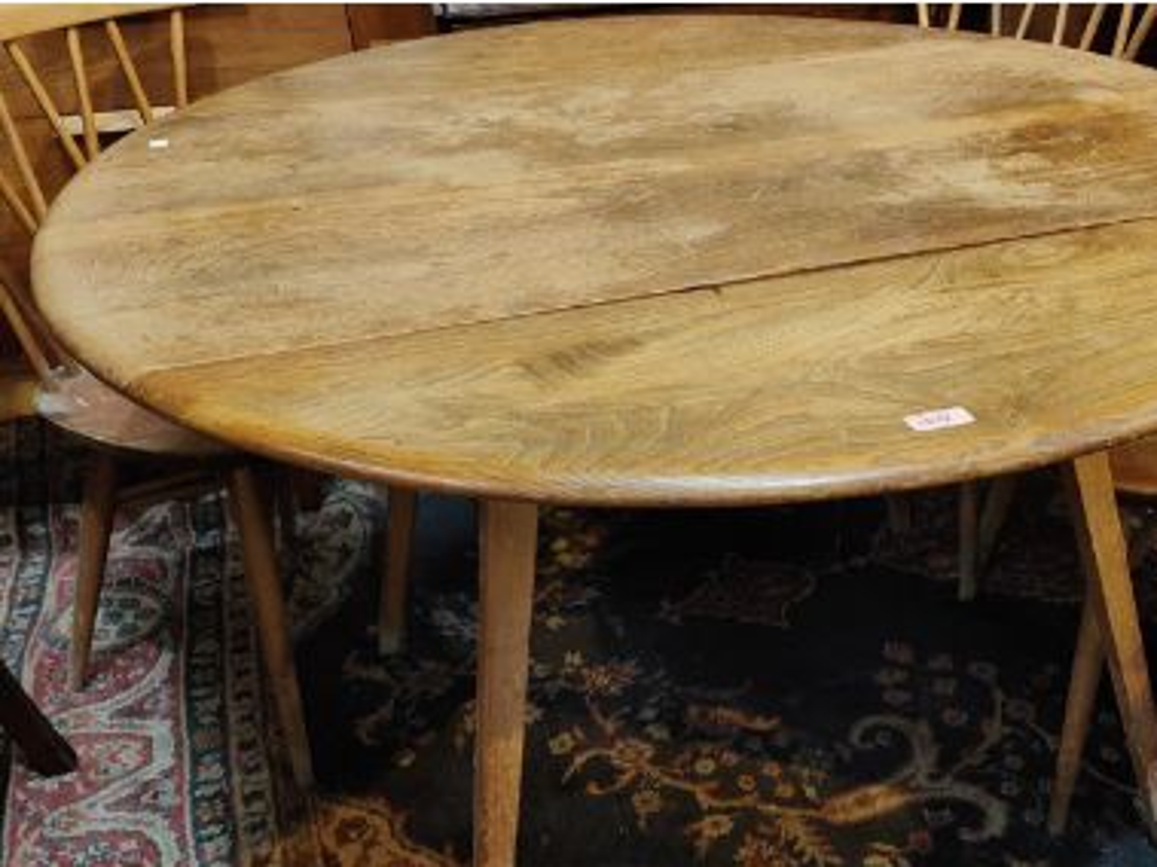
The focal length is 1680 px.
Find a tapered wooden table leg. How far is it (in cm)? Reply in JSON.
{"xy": [496, 764], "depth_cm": 155.9}
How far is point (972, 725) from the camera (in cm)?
206.9
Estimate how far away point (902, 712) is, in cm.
209.2
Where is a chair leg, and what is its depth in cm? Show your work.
Location: (270, 615)
Opposite edges: (239, 468), (306, 786)
Size in the image = sqrt((306 - 239)**2 + (786 - 468)**2) = 325 px
Actual size ~ 36.7 cm
Distance = focal length * actual size / size in the image = 1680 * 36.7 / 325 = 189.7 cm
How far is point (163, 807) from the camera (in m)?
1.983
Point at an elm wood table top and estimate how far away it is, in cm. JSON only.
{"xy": [703, 294], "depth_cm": 148.9}
